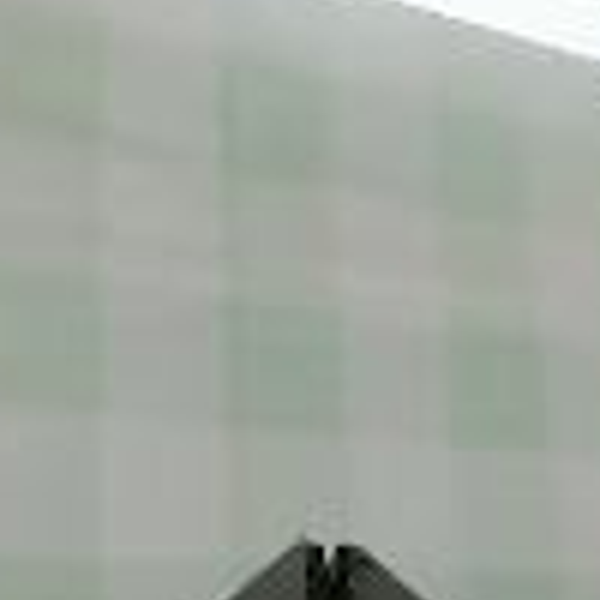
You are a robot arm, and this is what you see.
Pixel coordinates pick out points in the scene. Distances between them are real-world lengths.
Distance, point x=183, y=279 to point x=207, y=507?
6.5 cm

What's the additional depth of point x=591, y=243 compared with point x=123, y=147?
8.0 cm

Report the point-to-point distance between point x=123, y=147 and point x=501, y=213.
13.3 cm

